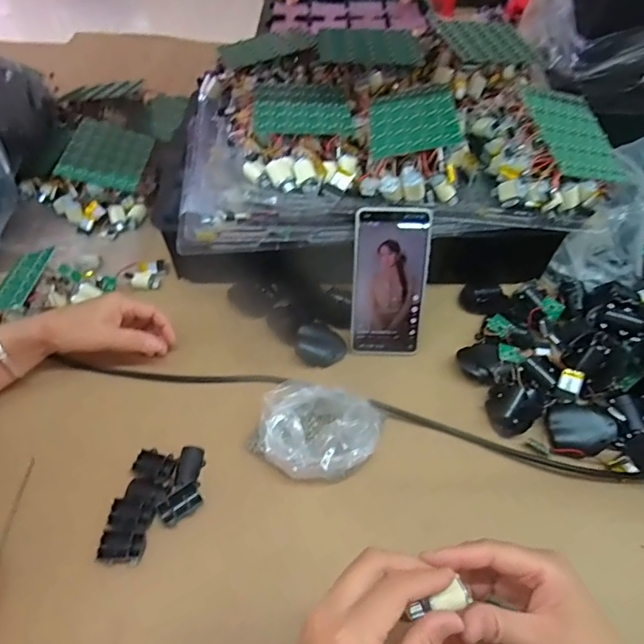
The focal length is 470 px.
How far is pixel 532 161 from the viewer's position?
49.3 centimetres

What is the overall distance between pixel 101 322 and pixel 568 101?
1.895 feet

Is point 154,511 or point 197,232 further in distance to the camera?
point 197,232

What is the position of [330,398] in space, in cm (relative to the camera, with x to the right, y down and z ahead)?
(0.9, 7.8, 47.4)

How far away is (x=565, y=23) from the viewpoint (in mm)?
904

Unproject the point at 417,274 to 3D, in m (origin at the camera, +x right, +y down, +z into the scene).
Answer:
(0.103, -0.051, 0.505)

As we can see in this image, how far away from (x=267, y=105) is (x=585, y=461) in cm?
49.8

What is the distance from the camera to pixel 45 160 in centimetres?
70.9

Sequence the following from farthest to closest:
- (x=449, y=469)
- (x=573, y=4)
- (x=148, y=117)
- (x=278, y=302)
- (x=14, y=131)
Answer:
(x=573, y=4) > (x=148, y=117) > (x=14, y=131) > (x=278, y=302) > (x=449, y=469)

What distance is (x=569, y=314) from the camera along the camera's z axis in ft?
1.840

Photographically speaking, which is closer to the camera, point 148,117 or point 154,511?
point 154,511

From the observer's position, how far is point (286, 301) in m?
0.585

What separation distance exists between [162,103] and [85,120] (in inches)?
5.05

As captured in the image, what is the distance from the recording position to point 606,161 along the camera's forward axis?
1.673 feet

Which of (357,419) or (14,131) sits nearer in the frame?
(357,419)

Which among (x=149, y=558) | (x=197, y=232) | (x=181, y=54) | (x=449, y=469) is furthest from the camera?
(x=181, y=54)

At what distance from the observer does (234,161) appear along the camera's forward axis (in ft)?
1.765

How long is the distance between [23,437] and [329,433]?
0.308m

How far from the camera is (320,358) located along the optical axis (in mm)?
520

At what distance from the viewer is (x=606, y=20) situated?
81.4 cm

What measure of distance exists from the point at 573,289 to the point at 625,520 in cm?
26.2

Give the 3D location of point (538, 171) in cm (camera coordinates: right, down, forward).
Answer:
(22.4, -15.6, 48.3)

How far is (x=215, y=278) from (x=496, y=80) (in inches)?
17.42
